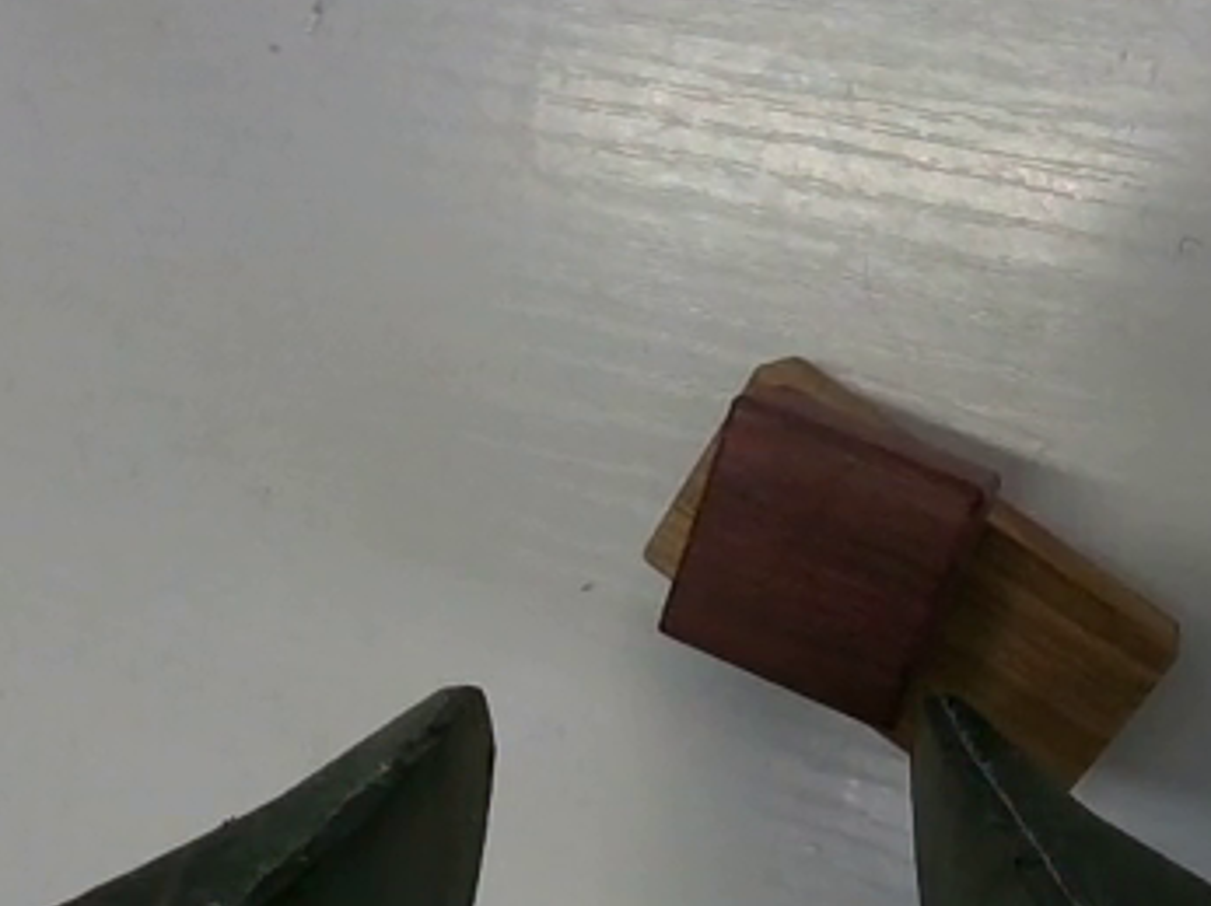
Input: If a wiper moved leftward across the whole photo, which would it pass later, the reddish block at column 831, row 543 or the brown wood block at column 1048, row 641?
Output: the reddish block
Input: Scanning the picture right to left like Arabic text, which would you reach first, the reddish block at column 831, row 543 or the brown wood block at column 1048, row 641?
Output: the brown wood block
